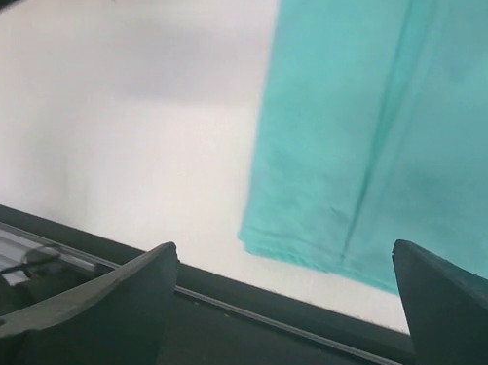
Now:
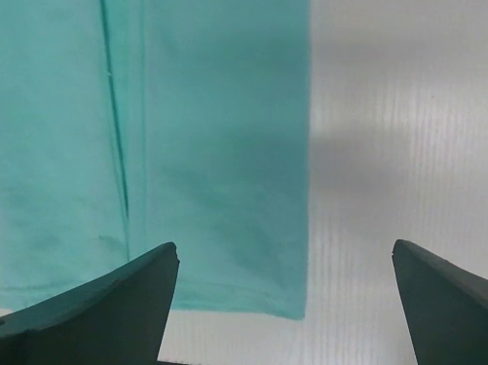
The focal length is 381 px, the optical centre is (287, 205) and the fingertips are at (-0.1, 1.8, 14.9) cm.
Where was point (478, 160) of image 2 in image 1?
out of view
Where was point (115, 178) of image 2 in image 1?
[363, 168]
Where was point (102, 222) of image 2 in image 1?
[338, 198]
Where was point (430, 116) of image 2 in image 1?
out of view
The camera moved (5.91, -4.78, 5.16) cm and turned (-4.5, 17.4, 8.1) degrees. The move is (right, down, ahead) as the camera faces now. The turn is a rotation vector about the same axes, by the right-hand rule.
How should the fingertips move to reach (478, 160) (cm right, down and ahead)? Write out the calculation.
Same point in image 1: out of view, so can't triangulate
Depth ~ 21.8 cm
Right of the camera = (x - centre x) * depth / focal length = (478 - 287) * 21.8 / 381 = 10.9 cm
Down from the camera = (y - centre y) * depth / focal length = (160 - 205) * 21.8 / 381 = -2.6 cm
From the fingertips = (right, down, depth) - fingertips = (10.9, -2.6, 21.8) - (-0.1, 1.8, 14.9) = (11.0, -4.4, 6.9) cm
Would closing now pinch that exact spot? no
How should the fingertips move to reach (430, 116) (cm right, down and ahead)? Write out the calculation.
Same point in image 1: out of view, so can't triangulate
Depth ~ 21.6 cm
Right of the camera = (x - centre x) * depth / focal length = (430 - 287) * 21.6 / 381 = 8.1 cm
Down from the camera = (y - centre y) * depth / focal length = (116 - 205) * 21.6 / 381 = -5.0 cm
From the fingertips = (right, down, depth) - fingertips = (8.1, -5.0, 21.6) - (-0.1, 1.8, 14.9) = (8.2, -6.8, 6.7) cm
Would closing now pinch that exact spot? no
